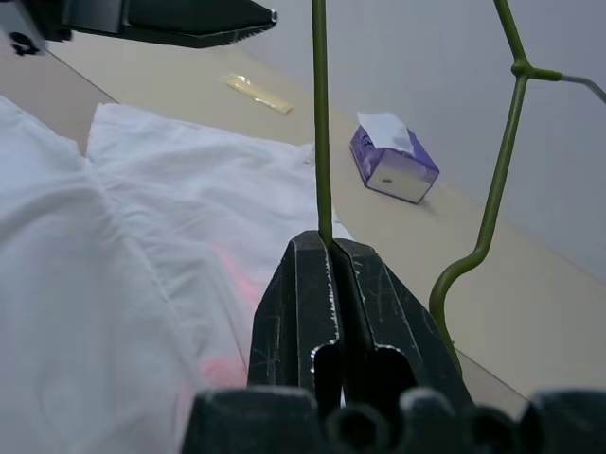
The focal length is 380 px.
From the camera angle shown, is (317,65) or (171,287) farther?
(171,287)

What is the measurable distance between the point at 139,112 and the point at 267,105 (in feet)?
0.77

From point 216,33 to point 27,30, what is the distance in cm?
6.4

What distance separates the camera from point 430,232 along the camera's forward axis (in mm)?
476

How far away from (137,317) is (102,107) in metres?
0.25

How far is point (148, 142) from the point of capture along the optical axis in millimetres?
354

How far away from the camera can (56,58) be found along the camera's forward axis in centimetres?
42.9

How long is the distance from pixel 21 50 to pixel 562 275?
0.65m

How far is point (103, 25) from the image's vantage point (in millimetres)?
135

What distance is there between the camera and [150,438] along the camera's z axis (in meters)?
0.18

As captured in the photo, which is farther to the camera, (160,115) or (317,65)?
(160,115)

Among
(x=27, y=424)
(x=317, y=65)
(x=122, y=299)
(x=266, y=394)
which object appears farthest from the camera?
(x=122, y=299)

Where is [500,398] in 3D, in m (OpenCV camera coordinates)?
(0.165, 0.141, 0.301)

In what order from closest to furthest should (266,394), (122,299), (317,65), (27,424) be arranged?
1. (266,394)
2. (317,65)
3. (27,424)
4. (122,299)

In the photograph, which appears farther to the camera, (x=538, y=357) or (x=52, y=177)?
(x=538, y=357)

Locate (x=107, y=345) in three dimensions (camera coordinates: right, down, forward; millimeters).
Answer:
(-99, 63, 193)

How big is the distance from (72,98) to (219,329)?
0.30 meters

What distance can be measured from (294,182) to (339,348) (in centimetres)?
36.9

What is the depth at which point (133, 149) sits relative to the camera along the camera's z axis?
0.33 m

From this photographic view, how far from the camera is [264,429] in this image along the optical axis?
0.141 feet

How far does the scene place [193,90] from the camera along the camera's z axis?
0.51 m

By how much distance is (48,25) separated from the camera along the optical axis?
13.4 centimetres

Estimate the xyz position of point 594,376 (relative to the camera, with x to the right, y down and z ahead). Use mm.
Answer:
(303, 155, 377)
